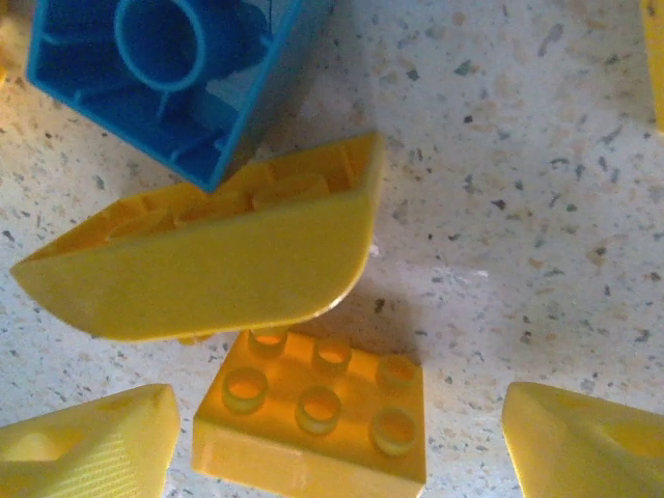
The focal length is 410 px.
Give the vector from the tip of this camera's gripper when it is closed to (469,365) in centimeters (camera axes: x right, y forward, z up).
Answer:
(3.3, 0.9, 0.6)

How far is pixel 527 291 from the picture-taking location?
0.09 meters

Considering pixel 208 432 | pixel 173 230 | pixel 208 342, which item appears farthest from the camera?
pixel 208 342

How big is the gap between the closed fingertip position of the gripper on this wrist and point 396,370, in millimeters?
16

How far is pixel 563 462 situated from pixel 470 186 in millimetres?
53

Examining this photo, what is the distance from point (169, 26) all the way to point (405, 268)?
63 millimetres

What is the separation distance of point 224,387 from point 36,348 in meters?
0.09

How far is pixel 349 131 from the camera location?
0.08 metres

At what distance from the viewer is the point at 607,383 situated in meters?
0.10

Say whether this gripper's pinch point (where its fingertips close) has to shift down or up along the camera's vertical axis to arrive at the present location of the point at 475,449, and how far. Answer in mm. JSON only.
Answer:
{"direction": "down", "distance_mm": 23}

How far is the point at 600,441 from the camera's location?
0.06 m

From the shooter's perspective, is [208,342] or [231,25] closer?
[231,25]

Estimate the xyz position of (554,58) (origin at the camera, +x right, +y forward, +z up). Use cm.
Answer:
(3.7, 6.7, 3.2)

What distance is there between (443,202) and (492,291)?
24mm

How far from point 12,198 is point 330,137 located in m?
0.08

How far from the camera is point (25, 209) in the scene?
0.332 ft

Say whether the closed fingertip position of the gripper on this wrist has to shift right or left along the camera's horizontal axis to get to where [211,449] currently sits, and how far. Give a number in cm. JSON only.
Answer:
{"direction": "left", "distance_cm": 2.7}

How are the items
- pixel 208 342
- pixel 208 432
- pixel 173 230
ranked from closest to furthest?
pixel 173 230 → pixel 208 432 → pixel 208 342

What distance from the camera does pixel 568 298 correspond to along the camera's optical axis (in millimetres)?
88

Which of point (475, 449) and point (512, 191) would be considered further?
point (475, 449)

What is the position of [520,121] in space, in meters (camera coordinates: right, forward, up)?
(0.034, 0.073, 0.024)

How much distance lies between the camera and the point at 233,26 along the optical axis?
0.06 meters

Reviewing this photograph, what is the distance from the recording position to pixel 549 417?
2.94 inches

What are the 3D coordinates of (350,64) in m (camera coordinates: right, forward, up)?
(0.003, 0.073, 0.034)

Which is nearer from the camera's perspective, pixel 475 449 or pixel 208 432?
pixel 208 432

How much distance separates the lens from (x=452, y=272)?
0.09 meters

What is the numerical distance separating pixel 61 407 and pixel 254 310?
0.408 ft
